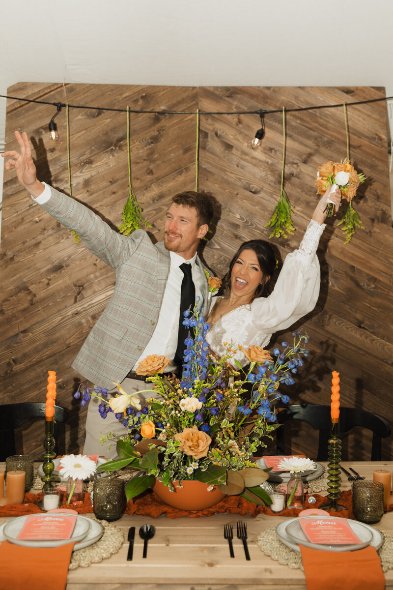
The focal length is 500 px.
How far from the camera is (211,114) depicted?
3.11m

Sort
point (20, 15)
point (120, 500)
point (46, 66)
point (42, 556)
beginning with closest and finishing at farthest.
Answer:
point (42, 556) < point (120, 500) < point (20, 15) < point (46, 66)

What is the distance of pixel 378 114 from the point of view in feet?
10.1

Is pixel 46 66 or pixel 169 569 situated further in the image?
pixel 46 66

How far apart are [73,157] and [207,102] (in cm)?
89

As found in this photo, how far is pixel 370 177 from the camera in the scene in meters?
3.05

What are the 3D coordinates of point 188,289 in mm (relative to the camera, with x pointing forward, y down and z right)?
(2496, -26, -40)

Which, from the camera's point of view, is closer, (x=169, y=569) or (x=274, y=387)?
(x=169, y=569)

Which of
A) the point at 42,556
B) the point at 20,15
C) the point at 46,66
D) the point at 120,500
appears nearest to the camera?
the point at 42,556

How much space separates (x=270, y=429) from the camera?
4.49ft

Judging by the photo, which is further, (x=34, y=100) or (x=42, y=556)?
(x=34, y=100)

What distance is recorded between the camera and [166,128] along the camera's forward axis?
10.1 feet

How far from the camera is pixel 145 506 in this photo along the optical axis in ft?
4.62

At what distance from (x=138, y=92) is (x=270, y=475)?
2.42 metres

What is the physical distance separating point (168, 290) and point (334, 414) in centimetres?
128

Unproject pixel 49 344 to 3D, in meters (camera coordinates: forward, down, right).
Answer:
(3.02, 0.30, -0.89)

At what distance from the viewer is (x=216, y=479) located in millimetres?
1287

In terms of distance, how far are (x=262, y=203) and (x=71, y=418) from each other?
1.74 m

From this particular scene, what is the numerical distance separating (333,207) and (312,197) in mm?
786

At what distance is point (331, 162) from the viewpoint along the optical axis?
235 cm

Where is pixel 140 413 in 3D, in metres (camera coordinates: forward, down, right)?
(1.36, 0.32, -0.15)

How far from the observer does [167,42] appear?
101 inches

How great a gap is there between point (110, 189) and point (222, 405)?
6.51 feet
